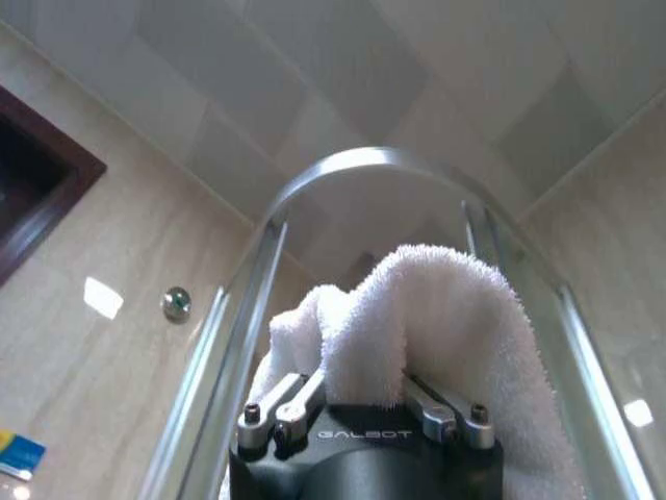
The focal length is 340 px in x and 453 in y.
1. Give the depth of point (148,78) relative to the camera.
50.1in
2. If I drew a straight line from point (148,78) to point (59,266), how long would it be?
23.5in
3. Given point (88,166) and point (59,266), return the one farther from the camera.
point (88,166)
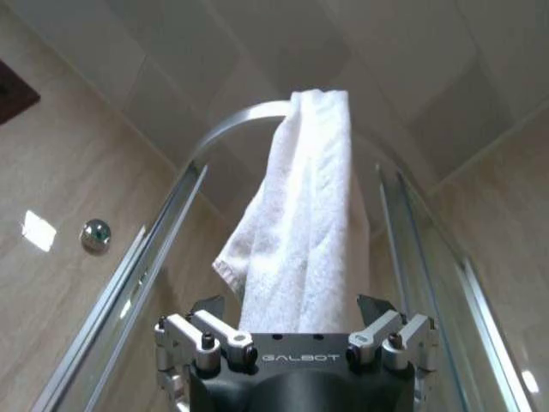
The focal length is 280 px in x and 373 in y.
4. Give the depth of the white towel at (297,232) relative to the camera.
15.3in
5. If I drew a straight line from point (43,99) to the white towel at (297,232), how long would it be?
47.4in
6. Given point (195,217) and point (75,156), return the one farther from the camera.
point (195,217)
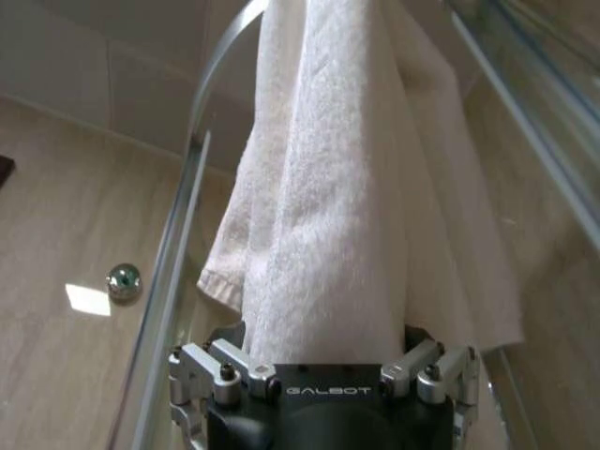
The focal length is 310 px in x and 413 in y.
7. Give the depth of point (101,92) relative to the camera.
41.7in
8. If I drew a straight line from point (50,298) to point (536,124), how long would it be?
43.5in
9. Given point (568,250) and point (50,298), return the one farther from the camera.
point (50,298)
